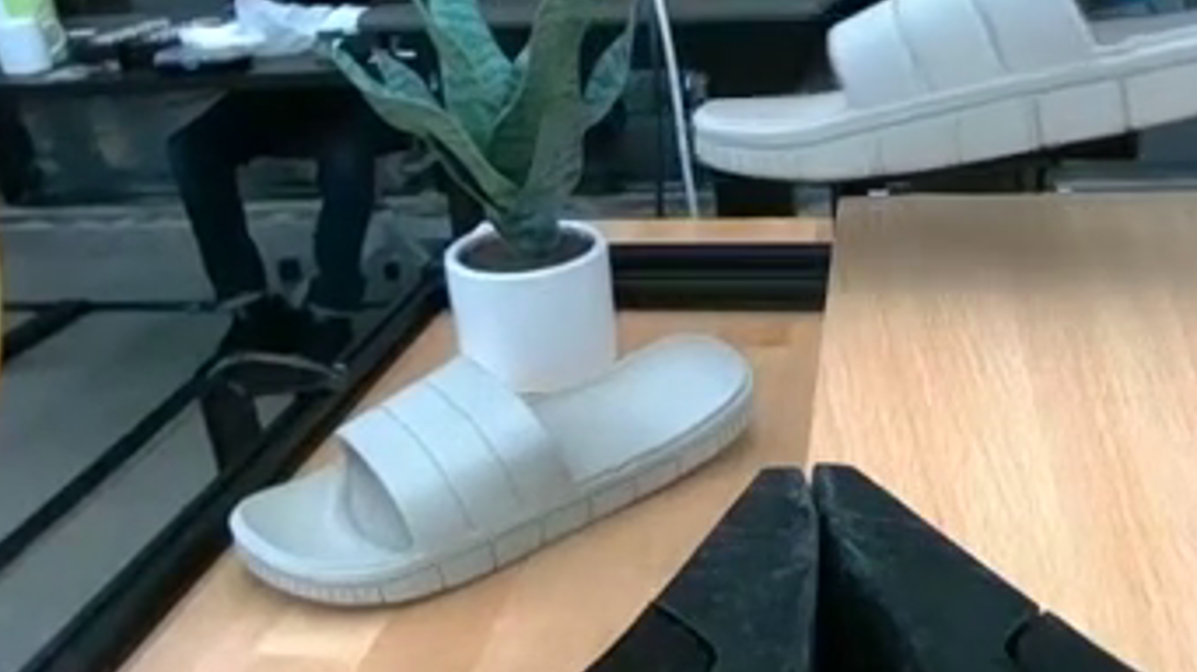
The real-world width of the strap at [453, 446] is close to 7.1cm.
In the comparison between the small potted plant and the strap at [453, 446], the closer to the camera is the strap.
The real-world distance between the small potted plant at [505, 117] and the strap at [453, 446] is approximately 19.3cm.
